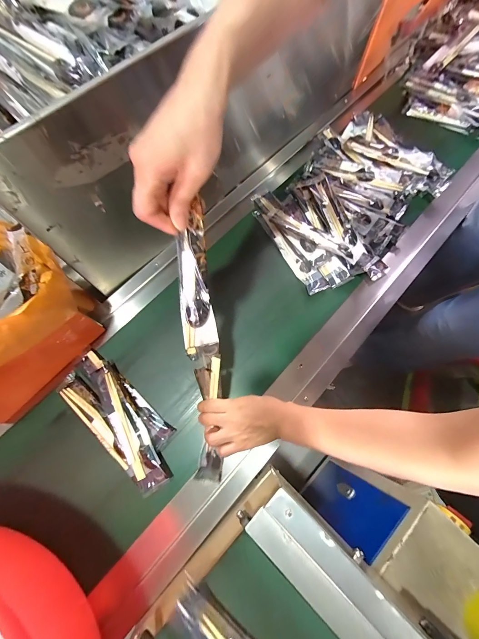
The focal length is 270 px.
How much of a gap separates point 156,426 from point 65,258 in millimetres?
321

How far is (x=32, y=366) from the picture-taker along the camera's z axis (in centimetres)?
46.6

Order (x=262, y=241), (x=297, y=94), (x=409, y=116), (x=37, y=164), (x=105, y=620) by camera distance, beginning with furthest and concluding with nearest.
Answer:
(x=409, y=116), (x=297, y=94), (x=262, y=241), (x=105, y=620), (x=37, y=164)

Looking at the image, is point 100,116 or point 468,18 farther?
point 468,18

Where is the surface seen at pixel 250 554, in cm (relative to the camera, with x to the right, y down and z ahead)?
(1.3, 29.2, 34.0)

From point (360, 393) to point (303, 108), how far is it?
948mm

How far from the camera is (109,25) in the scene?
361 mm

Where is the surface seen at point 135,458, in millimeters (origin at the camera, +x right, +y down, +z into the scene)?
(-172, 228, 450)

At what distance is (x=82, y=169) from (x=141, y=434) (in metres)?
0.415

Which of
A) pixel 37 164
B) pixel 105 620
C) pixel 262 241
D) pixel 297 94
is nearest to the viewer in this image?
pixel 37 164

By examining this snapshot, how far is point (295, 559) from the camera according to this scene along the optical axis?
0.325 metres

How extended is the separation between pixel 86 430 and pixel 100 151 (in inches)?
17.74

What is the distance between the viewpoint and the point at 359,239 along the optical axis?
1.942 ft

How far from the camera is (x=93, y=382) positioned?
0.513 m

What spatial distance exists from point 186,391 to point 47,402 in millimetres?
257

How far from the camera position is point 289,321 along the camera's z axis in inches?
22.40

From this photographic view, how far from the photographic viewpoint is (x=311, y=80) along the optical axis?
0.702m

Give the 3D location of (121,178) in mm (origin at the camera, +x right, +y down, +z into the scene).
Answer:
(-210, -249, 484)

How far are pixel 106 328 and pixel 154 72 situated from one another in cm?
42.6

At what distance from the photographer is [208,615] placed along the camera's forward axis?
304mm

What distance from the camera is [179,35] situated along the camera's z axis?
34.6 centimetres

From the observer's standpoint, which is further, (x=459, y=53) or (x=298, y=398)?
(x=459, y=53)

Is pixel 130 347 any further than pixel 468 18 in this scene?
No
